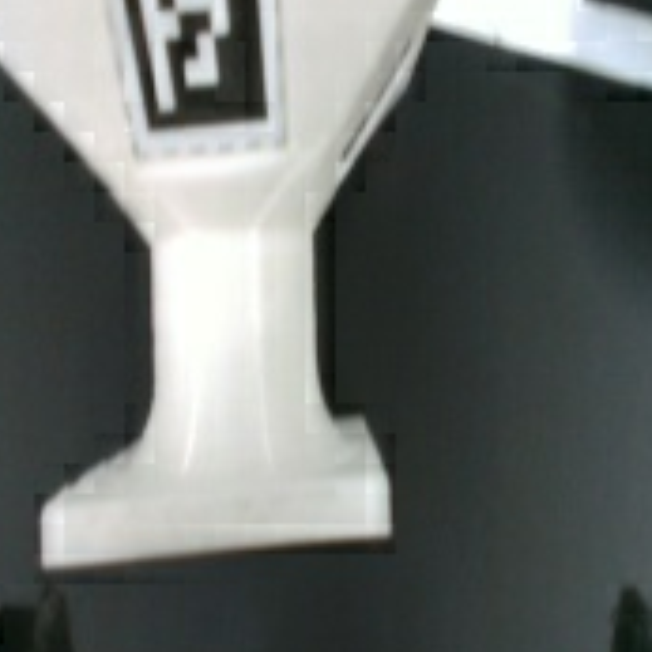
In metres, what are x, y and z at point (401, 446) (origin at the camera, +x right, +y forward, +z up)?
(0.019, 0.148, -0.017)

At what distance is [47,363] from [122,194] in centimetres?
6.3

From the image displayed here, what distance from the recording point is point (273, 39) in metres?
0.091

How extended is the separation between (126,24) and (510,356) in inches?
4.08

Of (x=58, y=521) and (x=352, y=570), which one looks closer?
(x=58, y=521)

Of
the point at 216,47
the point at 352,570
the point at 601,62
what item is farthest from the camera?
the point at 601,62

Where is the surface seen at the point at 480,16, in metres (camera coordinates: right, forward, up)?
(0.043, 0.167, 0.048)

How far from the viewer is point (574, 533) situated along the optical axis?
0.145 metres

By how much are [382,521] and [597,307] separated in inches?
3.48

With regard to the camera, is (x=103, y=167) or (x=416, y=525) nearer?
(x=103, y=167)

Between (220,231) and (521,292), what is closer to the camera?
(220,231)

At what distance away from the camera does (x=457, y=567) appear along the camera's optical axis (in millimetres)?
143

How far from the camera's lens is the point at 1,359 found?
0.152 meters

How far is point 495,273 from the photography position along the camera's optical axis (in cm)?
15.6

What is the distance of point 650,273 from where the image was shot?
0.155m

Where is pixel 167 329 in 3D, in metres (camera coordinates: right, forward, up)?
(-0.029, 0.109, 0.000)

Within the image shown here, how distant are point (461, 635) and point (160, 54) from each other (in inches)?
3.92

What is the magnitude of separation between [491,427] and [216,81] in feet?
0.290

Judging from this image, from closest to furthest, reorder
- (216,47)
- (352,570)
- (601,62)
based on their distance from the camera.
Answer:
(216,47) < (352,570) < (601,62)

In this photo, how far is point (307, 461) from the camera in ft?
0.331

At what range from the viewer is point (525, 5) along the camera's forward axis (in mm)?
168

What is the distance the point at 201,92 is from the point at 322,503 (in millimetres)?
41

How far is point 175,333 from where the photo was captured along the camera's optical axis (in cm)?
10.8
